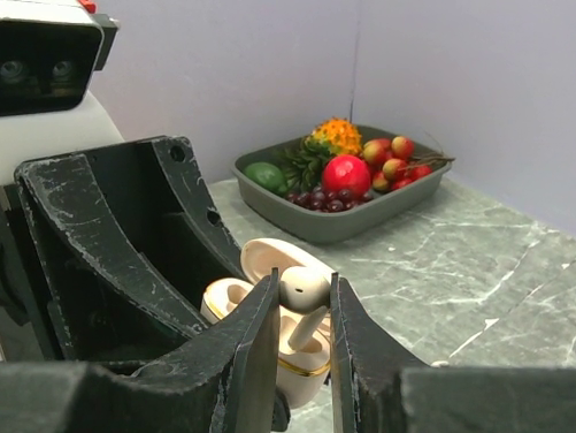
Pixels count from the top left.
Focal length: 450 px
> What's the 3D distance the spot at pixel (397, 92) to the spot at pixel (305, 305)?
About 85.0 cm.
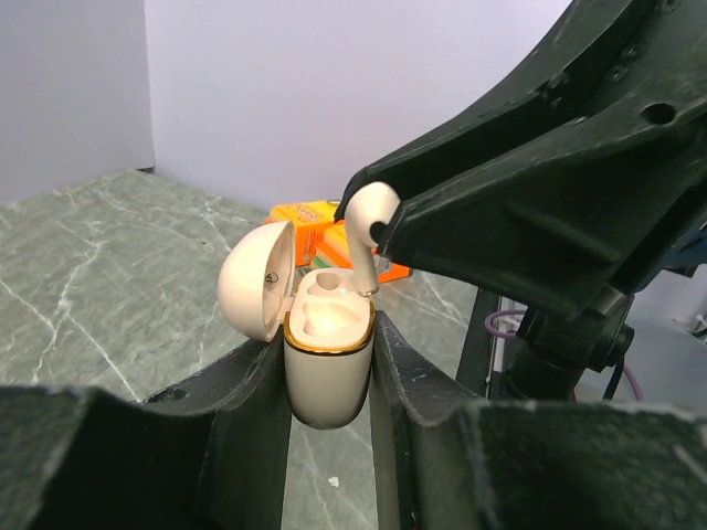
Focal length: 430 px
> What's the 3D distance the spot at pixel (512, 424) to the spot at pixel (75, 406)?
About 3.4 cm.
